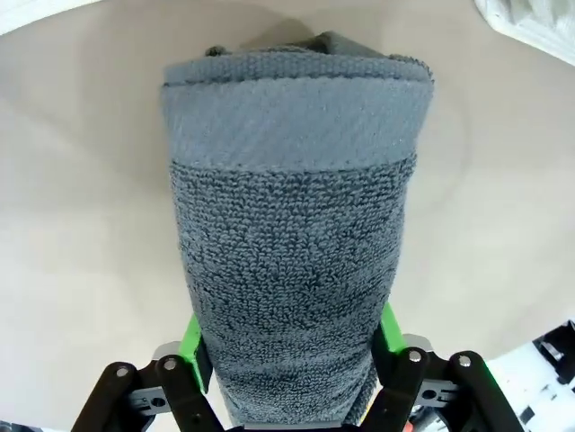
In camera coordinates, the grey towel located at [287, 270] has a depth of 87 millimeters.
The depth of the spot at pixel [55, 166] is 126 millimeters.
Measured from the camera, the spot at pixel [103, 17] is 105 millimeters away.
The scene depth at the spot at pixel [160, 139] is 134 millimeters.
The distance from the grey towel located at [287, 270] to the spot at pixel [250, 147] is 34 millimeters.
